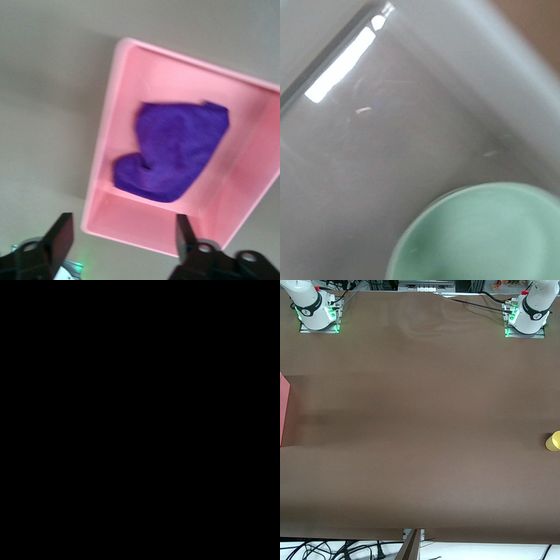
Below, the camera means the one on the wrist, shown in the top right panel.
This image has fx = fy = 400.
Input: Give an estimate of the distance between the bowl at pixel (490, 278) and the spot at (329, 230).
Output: 0.115m.
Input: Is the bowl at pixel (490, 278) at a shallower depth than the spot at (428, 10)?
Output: No.
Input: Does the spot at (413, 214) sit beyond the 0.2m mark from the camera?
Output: Yes.
